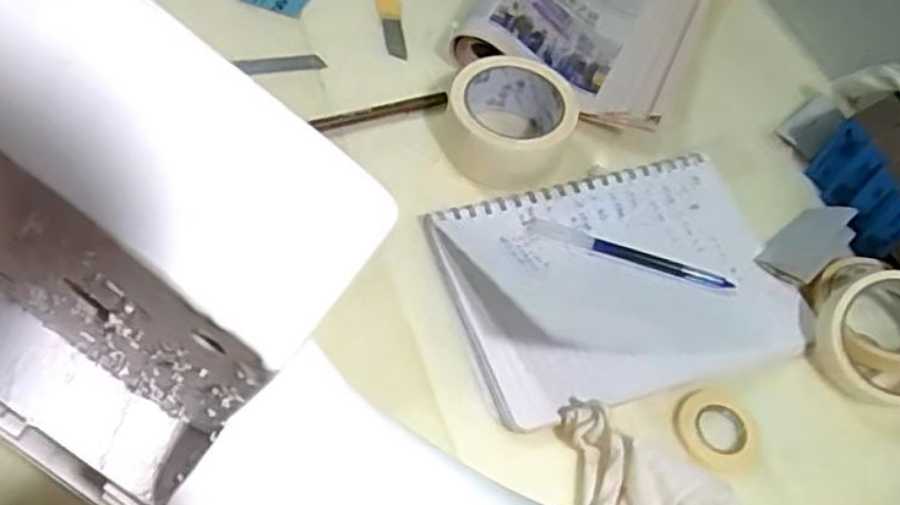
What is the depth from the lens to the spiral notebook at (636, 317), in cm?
54.2
